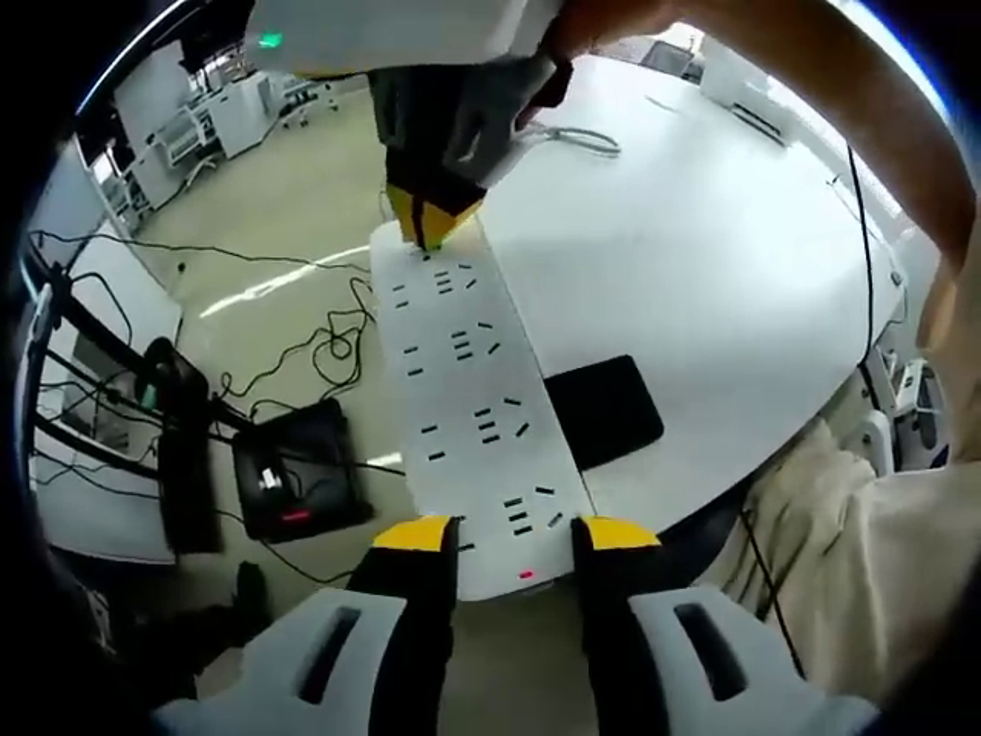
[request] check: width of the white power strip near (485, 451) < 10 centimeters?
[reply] Yes
